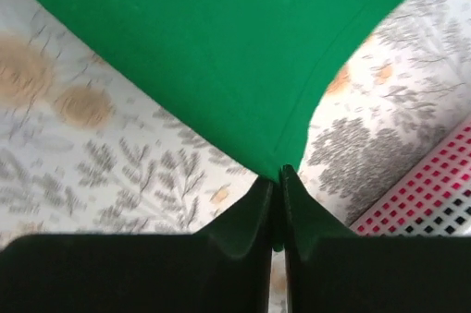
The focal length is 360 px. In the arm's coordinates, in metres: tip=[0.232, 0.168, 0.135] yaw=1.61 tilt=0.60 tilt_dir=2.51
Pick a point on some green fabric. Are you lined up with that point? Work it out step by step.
Green fabric: pixel (230, 6)
Going straight down, the gripper lands at: (213, 90)
Gap right in the picture ≈ 0.014 m
Gap up in the picture ≈ 0.054 m
Picture right, in the arm's axes = (cos(yaw), sin(yaw)) = (cos(1.61), sin(1.61)) = (-0.039, 0.999)
Picture up, in the arm's axes = (-sin(yaw), cos(yaw)) = (-0.999, -0.039)
Move = gap right × picture right + gap up × picture up = 0.014 × (-0.039, 0.999) + 0.054 × (-0.999, -0.039) = (-0.054, 0.012) m
New position = tip + move = (0.232, 0.168) + (-0.054, 0.012) = (0.178, 0.180) m
Length of the move = √((-0.054)² + 0.012²) = 0.055 m
Lined up (within 0.02 m)? 0.055 ≥ 0.02, so no
